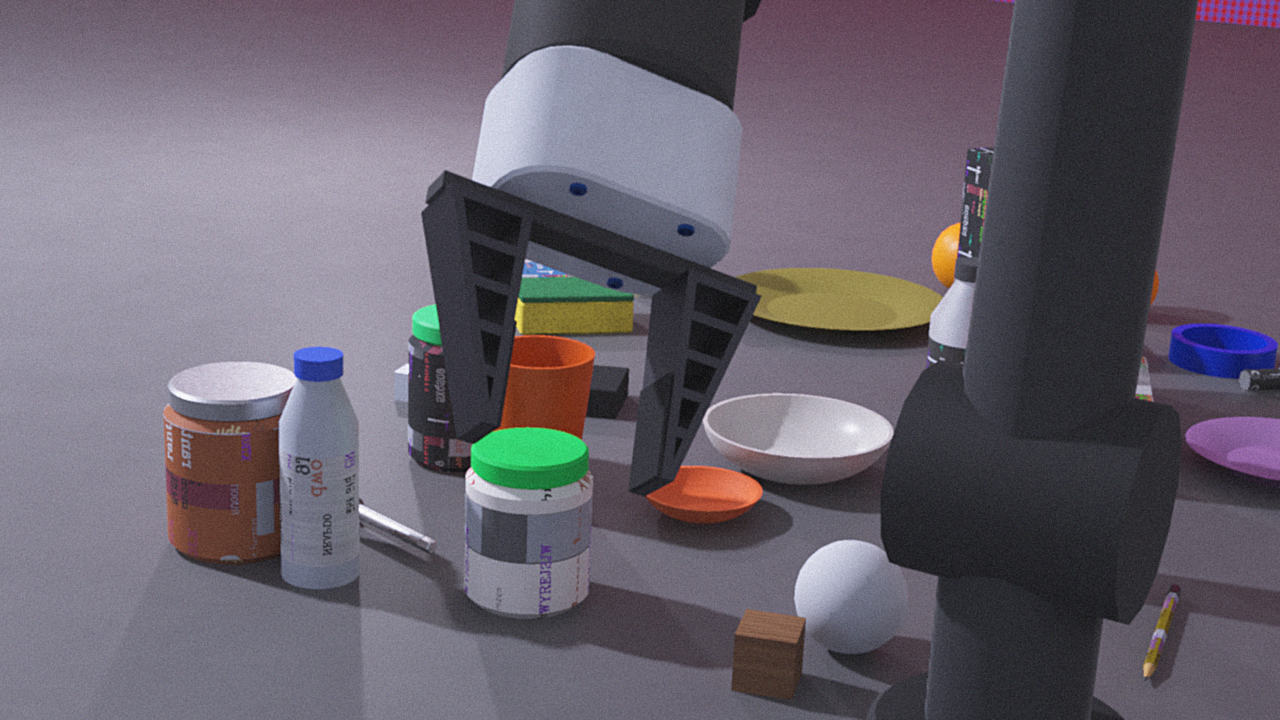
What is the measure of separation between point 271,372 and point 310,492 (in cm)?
10.9

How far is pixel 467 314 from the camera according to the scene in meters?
0.483

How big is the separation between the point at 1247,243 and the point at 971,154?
0.777m

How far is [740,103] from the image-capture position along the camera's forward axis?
9.698ft

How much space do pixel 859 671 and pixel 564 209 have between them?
2.045 feet

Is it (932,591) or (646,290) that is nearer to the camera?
(646,290)

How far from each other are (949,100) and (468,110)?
2.724 ft

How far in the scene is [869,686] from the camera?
1.056 metres

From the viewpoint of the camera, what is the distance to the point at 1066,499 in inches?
33.22

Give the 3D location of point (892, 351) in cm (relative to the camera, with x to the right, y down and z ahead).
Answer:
(23.1, -0.8, 168.7)

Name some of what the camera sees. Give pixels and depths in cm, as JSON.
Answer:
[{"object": "jar", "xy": [528, 523], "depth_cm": 109.5}]

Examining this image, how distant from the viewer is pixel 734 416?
1421mm

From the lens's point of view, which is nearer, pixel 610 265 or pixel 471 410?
pixel 471 410

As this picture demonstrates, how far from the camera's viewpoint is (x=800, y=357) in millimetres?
1657

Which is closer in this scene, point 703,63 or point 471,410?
point 471,410

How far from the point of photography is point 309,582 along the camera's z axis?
3.763 feet

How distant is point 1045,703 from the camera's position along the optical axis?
2.940 ft

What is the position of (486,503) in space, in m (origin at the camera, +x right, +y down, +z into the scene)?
(-0.092, 0.086, 1.100)
